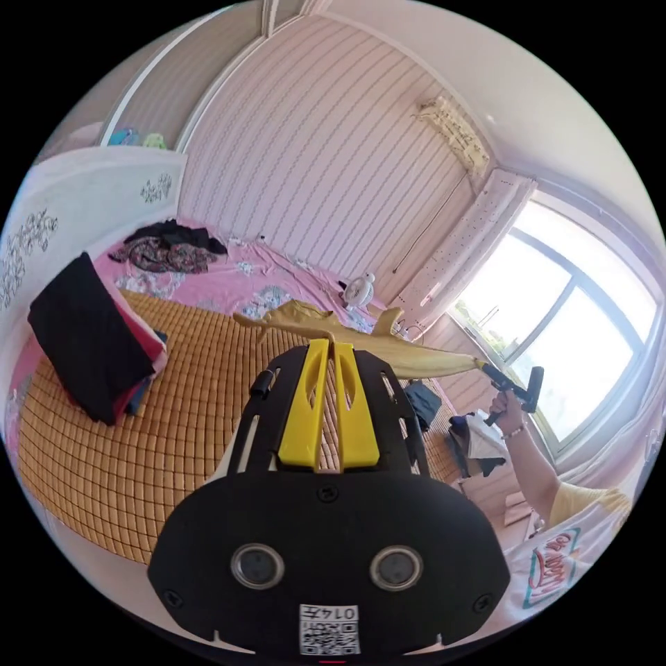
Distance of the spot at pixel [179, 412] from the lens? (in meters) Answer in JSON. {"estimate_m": 0.385}
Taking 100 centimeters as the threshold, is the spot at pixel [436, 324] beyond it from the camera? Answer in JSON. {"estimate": true}
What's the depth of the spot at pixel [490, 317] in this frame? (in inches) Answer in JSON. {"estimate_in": 62.5}
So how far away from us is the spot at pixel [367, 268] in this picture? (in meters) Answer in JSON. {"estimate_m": 1.991}
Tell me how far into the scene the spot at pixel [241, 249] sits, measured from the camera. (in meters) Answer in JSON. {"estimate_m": 1.232}
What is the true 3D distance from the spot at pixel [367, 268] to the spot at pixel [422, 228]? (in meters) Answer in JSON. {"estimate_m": 0.764}
